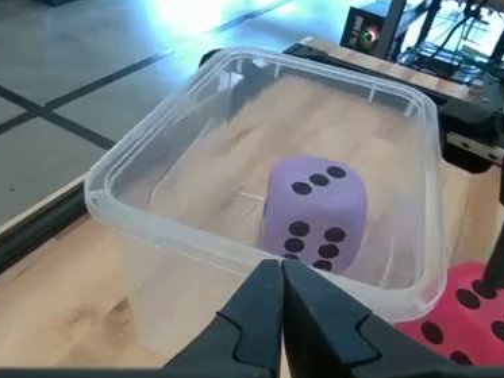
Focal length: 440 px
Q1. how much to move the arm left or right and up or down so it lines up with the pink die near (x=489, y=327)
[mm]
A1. 147 millimeters to the right and 115 millimeters down.

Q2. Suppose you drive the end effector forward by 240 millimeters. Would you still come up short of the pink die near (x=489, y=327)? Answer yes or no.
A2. no

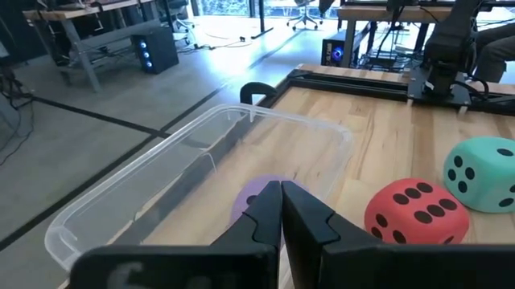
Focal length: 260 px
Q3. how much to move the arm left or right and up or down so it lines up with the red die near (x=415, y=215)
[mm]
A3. 156 millimeters to the right and 107 millimeters down.

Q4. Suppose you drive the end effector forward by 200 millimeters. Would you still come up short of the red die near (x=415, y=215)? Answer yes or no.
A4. no

